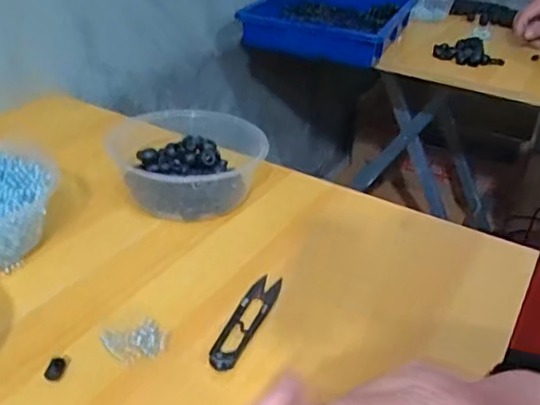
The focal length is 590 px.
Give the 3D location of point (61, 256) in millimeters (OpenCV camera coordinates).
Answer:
(-158, 41, 457)

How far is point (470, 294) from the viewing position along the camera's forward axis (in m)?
0.443

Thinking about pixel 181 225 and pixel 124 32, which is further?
pixel 124 32

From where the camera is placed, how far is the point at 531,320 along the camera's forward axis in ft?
1.845

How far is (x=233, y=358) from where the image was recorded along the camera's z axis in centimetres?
37.3

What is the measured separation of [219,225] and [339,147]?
878mm

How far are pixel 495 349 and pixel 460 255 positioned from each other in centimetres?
10.4

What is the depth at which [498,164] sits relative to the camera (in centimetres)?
130.4

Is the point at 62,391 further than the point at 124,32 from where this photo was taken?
No

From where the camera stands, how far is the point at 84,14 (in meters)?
0.722

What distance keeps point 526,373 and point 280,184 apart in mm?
353

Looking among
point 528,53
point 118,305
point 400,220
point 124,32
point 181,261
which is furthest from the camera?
point 528,53

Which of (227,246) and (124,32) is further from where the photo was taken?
(124,32)

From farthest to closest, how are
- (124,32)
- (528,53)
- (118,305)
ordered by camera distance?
1. (528,53)
2. (124,32)
3. (118,305)

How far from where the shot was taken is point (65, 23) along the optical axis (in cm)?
70.7

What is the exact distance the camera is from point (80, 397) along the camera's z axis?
0.348 meters

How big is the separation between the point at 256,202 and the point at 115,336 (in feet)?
0.618

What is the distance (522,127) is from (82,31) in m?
0.880

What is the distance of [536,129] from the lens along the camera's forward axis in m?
1.194

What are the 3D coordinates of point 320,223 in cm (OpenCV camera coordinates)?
(4.4, 1.8, 51.3)

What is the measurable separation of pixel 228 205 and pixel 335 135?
81.6 centimetres

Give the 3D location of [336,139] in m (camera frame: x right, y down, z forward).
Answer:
(0.149, -0.141, 1.314)

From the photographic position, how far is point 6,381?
354 mm
